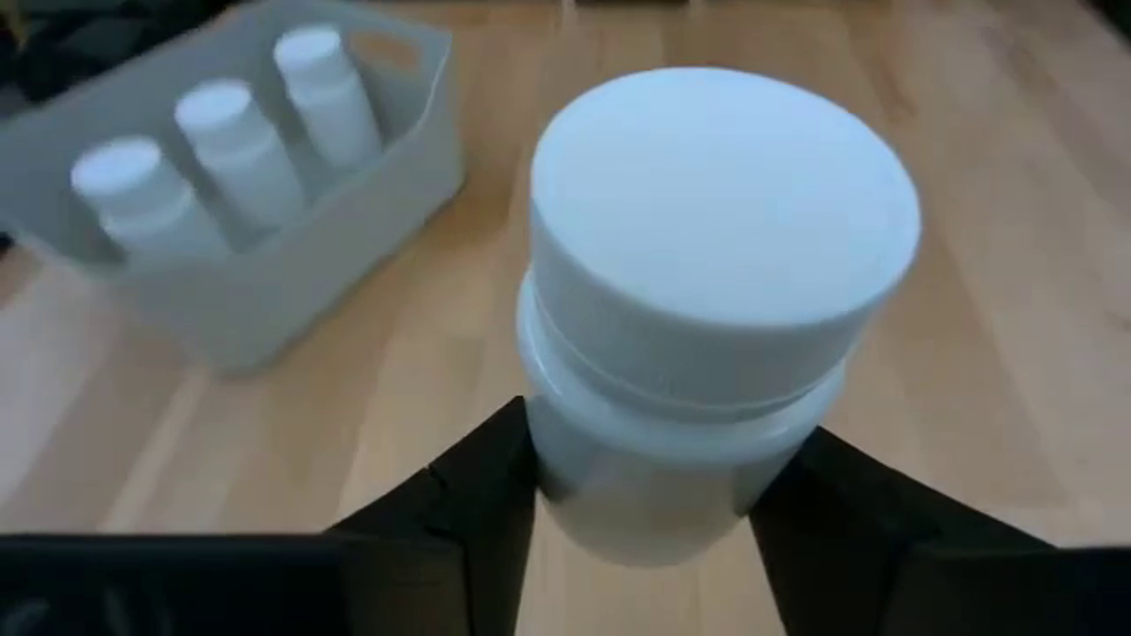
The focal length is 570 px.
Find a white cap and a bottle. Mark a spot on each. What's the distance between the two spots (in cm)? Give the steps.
White cap: at (725, 204), depth ≈ 5.0 cm
Bottle: at (311, 60), depth ≈ 29.6 cm
Offset across the image ≈ 19.5 cm
Depth offset = 29.6 - 5.0 = 24.6 cm
Total distance = sqrt(offset across the image^2 + depth offset^2) = sqrt(19.5^2 + 24.6^2) = 31.4 cm
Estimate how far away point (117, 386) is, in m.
0.264
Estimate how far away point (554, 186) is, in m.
0.051
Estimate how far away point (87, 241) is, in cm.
28.5
